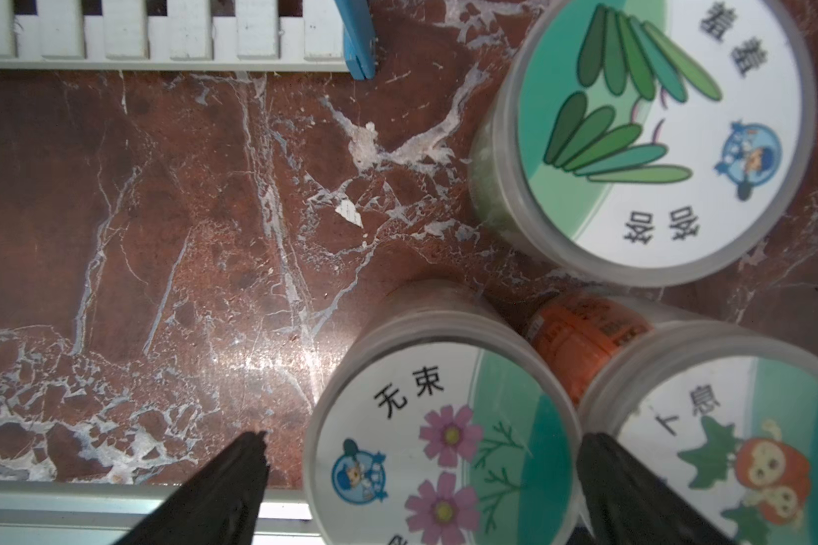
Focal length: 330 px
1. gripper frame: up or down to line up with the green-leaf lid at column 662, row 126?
up
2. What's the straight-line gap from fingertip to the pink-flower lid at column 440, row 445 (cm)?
0.6 centimetres
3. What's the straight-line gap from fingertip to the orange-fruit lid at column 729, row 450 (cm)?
8.9 centimetres
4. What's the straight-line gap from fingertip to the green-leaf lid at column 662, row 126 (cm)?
10.5 centimetres
